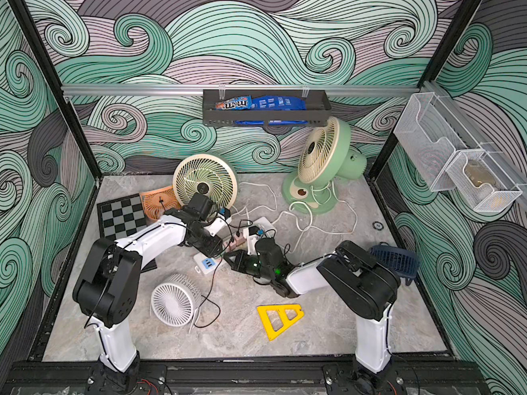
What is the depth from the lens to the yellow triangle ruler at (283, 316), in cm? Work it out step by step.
Actual size ≈ 13.2 cm
Edges: (262, 323), (304, 309)
Size in pixels = √((304 - 262)² + (323 - 309)²) = 44 px
Focal length ≈ 290 px
Distance from the camera = focal length · actual size / size in pixels = 290 · 13.2 / 44 = 87.0 cm
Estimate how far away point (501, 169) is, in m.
0.67
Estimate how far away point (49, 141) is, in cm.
94.4
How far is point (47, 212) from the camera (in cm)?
93.3
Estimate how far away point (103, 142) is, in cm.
115.4
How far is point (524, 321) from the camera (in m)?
0.66
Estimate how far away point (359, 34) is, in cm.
85.7
